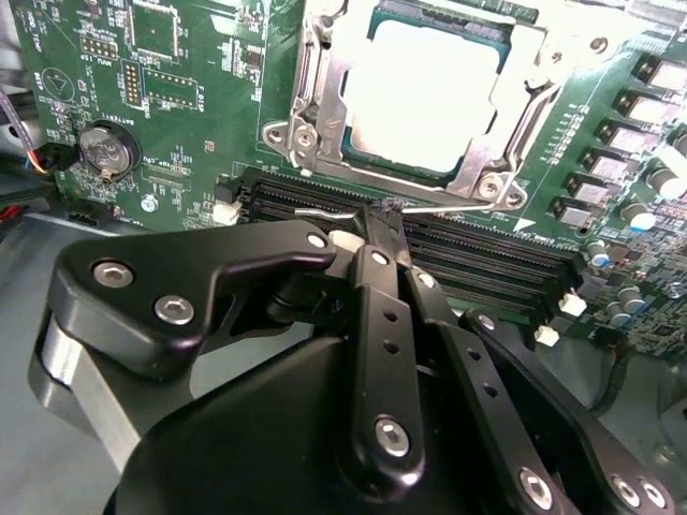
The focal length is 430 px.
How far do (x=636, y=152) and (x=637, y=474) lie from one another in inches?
4.27

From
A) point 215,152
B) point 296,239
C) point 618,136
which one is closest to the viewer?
point 296,239

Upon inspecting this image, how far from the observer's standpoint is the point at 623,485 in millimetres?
76

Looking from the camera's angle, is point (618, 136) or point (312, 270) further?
point (618, 136)

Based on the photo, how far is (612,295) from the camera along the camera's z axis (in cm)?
18.5

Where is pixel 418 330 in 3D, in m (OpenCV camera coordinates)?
(0.019, 0.019, 0.108)

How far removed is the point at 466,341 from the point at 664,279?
0.435 ft

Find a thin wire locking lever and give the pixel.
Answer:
(451, 209)

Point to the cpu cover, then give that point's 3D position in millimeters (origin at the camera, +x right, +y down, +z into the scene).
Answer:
[323, 101], at (-6, -52, 142)

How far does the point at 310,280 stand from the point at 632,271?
0.146m

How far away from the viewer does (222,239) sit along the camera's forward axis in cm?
9.5

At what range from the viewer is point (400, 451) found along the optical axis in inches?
2.48

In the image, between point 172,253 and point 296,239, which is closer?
point 172,253

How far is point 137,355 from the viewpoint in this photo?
68 millimetres

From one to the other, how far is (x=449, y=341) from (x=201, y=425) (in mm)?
57

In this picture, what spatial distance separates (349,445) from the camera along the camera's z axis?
6.3 cm

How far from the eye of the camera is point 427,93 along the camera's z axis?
0.442 feet

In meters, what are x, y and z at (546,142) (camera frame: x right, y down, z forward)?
(0.071, -0.039, 0.147)

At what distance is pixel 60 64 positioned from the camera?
0.506 feet
